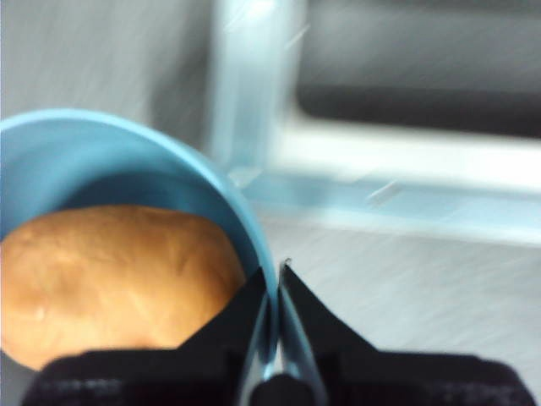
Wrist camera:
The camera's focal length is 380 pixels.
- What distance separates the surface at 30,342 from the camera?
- The surface at 30,342 sits about 0.114 m away.
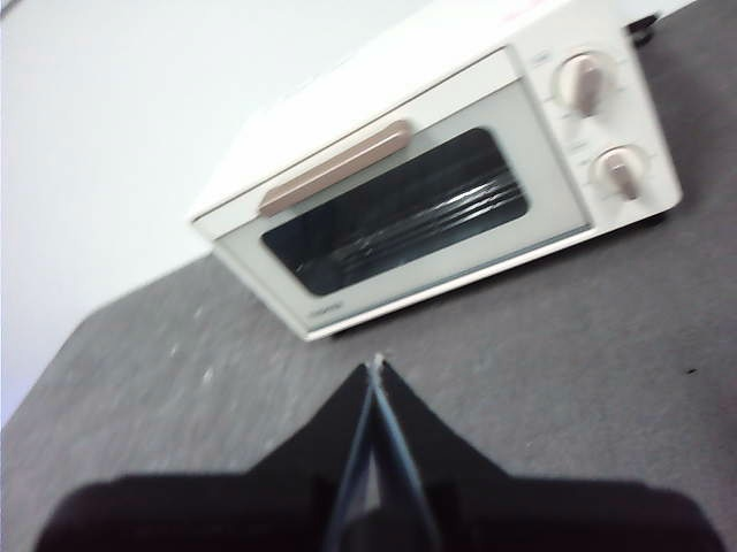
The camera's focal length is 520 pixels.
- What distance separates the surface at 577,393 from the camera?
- The surface at 577,393 sits about 0.356 m away.
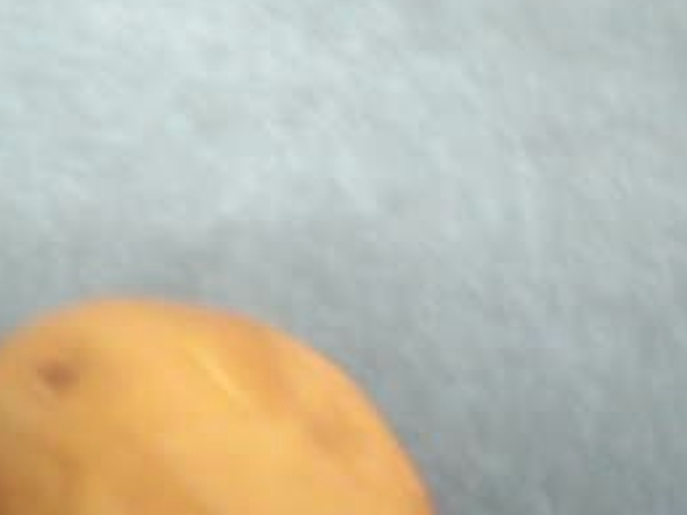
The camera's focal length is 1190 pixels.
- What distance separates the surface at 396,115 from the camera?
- The surface at 396,115 sits about 0.232 m away.
